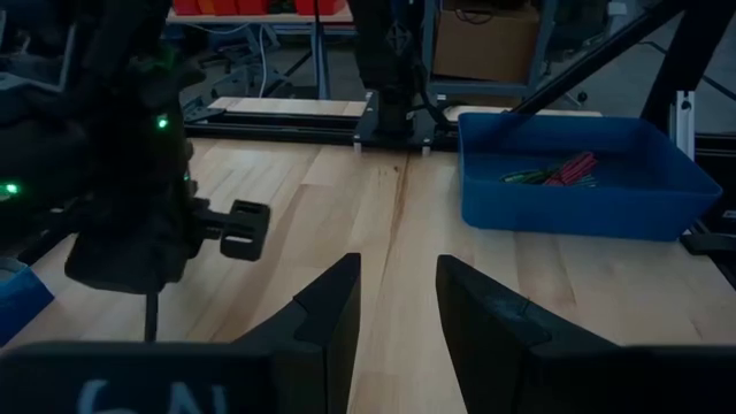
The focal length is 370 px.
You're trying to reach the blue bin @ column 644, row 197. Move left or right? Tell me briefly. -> right
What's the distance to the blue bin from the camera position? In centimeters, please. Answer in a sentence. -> The blue bin sits about 37.3 cm away.
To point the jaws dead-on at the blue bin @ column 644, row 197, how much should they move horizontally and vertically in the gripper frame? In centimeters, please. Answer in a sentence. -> It's 26.6 cm right and 5.9 cm down in the gripper's frame.
